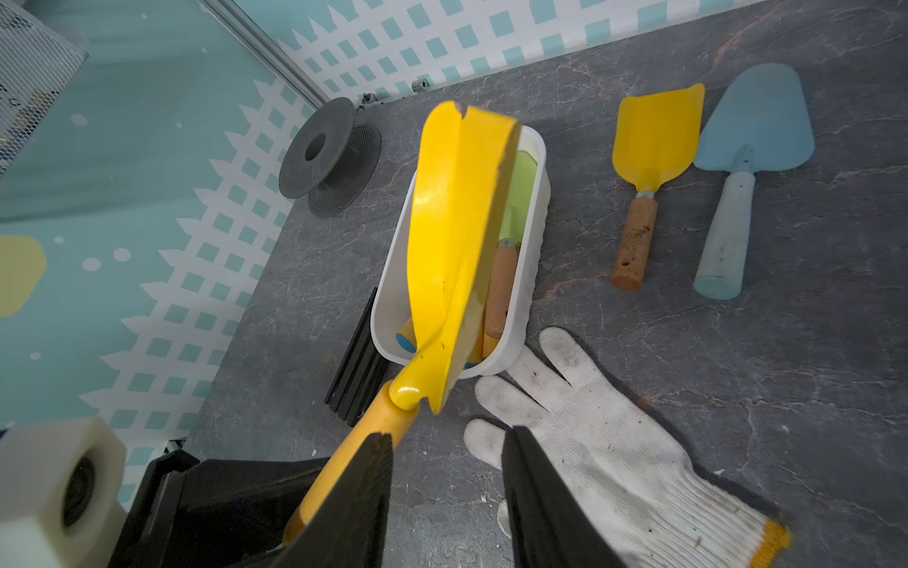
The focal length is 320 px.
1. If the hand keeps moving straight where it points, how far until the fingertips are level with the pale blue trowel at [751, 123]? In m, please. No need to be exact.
0.23 metres from the fingertips.
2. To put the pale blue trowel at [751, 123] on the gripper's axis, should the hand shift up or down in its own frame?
It's up in the gripper's frame.
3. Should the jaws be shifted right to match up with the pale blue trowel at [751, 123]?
yes
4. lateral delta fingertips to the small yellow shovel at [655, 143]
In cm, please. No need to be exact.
Approximately 20 centimetres to the right.
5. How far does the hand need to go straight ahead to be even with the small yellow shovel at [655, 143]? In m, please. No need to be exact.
Looks like 0.26 metres.
